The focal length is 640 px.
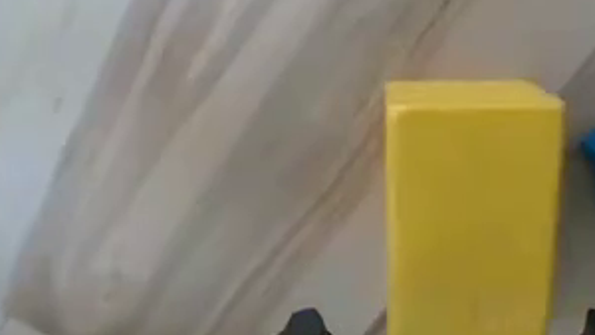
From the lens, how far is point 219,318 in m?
0.153

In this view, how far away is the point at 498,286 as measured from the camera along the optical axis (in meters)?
0.108

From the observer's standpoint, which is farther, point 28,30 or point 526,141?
point 28,30

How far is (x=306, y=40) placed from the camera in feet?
0.425

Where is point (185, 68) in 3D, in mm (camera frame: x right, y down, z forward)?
(-21, -19, 135)

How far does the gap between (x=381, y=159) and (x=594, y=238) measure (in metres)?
0.050

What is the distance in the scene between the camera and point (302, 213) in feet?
0.463

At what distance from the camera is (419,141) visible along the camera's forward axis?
0.341 ft

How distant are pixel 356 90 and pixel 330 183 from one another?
21mm

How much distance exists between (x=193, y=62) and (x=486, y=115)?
0.062 meters

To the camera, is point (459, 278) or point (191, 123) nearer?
point (459, 278)

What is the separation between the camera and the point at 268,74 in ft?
0.435

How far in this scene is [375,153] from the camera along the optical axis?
5.27 inches

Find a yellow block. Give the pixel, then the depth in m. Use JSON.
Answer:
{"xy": [473, 244], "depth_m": 0.107}

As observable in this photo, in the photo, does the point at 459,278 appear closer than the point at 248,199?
Yes

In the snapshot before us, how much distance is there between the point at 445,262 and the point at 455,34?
0.045 meters

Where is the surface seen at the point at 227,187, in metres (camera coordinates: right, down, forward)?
(-0.014, 0.005, 0.142)

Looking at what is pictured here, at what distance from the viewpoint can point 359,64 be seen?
12.9 cm
